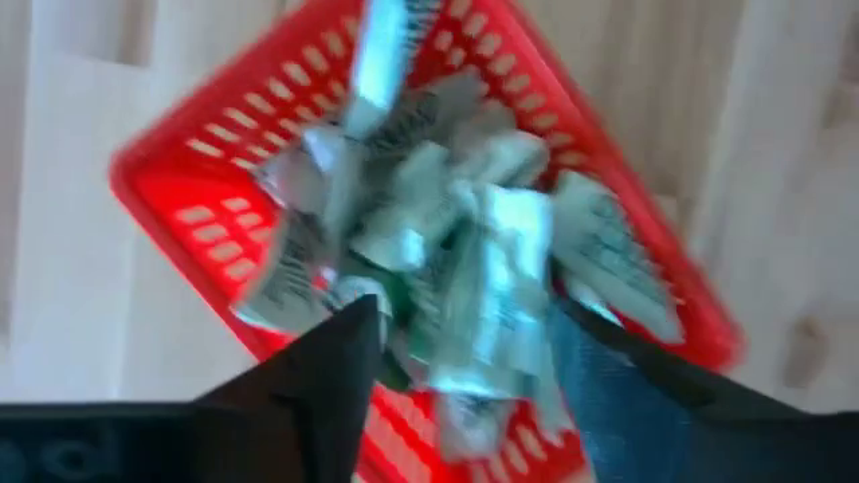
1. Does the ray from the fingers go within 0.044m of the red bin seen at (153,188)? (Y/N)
N
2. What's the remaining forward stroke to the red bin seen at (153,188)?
The red bin seen at (153,188): 20mm.
